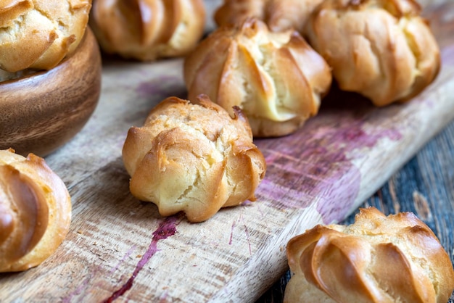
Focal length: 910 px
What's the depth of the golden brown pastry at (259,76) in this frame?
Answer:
Around 330 mm.
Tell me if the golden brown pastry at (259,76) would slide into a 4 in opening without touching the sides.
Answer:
yes
